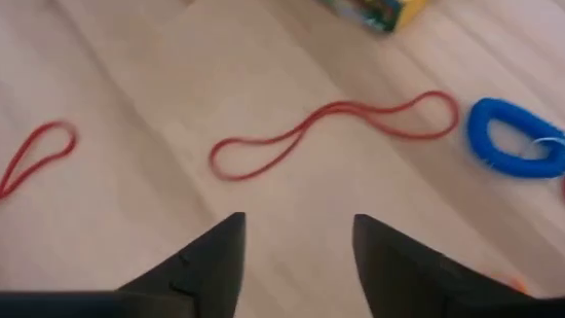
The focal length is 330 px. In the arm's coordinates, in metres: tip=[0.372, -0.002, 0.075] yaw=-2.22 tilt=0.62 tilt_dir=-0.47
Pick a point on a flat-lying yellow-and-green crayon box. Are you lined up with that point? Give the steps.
Flat-lying yellow-and-green crayon box: pixel (381, 3)
Going straight down, the gripper lands at: (311, 237)
Offset right in the picture ≈ 0.048 m
Offset up in the picture ≈ 0.142 m
Picture right, in the arm's axes = (cos(yaw), sin(yaw)) = (cos(-2.22), sin(-2.22)) = (-0.605, -0.797)
Picture up, in the arm's axes = (-sin(yaw), cos(yaw)) = (0.797, -0.605)
Move = offset right × picture right + offset up × picture up = 0.048 × (-0.605, -0.797) + 0.142 × (0.797, -0.605) = (0.084, -0.124) m
Target = tip + move = (0.372, -0.002) + (0.084, -0.124) = (0.456, -0.126) m
Length of the move = √(0.084² + (-0.124)²) = 0.150 m
Lined up (within 0.02 m)? 0.150 ≥ 0.02, so no
